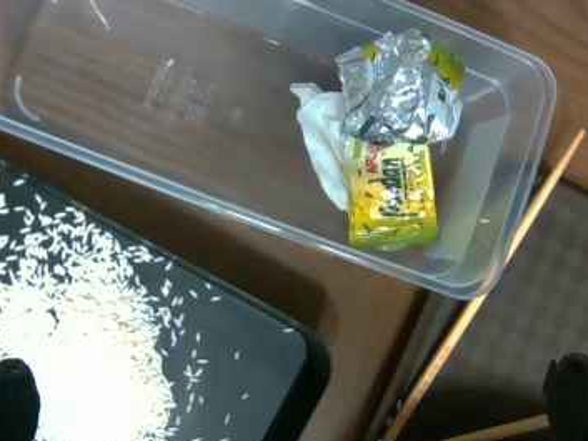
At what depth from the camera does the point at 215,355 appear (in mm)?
349

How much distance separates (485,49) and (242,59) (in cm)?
15.7

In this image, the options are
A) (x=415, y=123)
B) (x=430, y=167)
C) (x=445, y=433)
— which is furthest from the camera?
(x=445, y=433)

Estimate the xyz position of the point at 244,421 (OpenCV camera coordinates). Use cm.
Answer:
(-3.2, 12.8, 35.0)

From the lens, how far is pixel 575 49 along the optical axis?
0.383 m

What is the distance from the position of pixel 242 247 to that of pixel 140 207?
71mm

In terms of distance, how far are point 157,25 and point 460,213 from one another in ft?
0.754

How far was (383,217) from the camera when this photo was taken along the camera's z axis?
0.335 meters

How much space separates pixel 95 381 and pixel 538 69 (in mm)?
313

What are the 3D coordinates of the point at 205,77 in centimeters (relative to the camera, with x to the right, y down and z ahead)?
(-5.9, -9.5, 35.4)

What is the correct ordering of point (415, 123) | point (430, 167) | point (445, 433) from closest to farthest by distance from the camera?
point (415, 123) < point (430, 167) < point (445, 433)

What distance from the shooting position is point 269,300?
357 mm

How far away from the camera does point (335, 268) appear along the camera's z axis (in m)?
0.361

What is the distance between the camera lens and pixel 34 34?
34.6 centimetres

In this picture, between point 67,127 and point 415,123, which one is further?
point 67,127

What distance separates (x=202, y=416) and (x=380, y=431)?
115 mm

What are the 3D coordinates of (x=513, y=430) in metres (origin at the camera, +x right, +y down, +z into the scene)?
(0.144, 0.137, 0.360)

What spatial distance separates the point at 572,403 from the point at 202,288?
10.97 inches

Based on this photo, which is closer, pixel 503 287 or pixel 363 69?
pixel 363 69

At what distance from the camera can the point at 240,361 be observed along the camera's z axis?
0.350 meters

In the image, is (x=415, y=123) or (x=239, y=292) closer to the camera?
(x=415, y=123)

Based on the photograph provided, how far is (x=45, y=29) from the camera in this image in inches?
13.65

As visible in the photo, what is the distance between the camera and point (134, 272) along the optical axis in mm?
345
